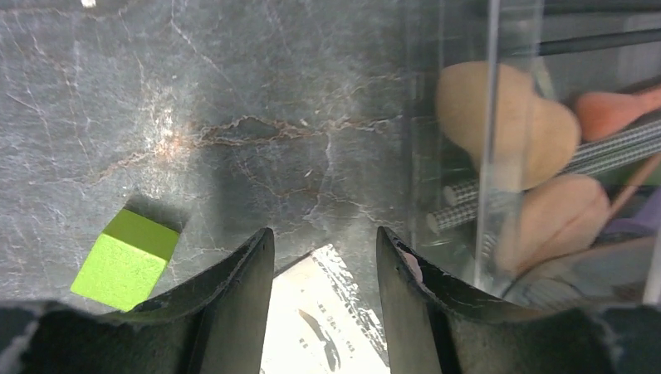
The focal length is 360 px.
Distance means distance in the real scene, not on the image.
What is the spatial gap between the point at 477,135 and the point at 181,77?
0.112 m

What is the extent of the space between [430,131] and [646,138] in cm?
10.9

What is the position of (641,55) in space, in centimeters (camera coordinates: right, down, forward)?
(15.7, -6.6, 18.1)

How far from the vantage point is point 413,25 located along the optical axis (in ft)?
0.489

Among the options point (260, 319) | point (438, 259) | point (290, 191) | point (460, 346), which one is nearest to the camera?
point (460, 346)

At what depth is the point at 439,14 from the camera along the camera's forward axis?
151 mm

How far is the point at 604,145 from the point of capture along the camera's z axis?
170 millimetres

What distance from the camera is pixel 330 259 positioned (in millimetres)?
169

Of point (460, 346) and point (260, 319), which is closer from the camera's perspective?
point (460, 346)

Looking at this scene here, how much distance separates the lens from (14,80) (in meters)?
0.121

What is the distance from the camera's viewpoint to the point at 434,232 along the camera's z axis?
162 mm

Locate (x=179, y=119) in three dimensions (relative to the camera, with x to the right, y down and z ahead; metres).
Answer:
(-0.058, -0.026, 0.137)

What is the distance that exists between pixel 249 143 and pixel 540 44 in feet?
0.458

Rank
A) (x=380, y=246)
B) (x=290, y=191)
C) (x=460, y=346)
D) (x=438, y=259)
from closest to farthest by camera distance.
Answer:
(x=460, y=346) → (x=380, y=246) → (x=290, y=191) → (x=438, y=259)

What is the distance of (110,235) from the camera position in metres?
0.120

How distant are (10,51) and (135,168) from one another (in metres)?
0.053

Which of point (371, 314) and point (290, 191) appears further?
point (371, 314)

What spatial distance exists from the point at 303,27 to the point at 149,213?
0.096 meters

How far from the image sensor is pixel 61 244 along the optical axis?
139 millimetres

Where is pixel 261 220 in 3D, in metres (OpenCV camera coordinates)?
(-0.030, 0.014, 0.156)

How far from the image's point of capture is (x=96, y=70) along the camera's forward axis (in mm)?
126

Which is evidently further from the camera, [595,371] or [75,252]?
[75,252]

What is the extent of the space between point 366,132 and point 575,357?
5.07 inches
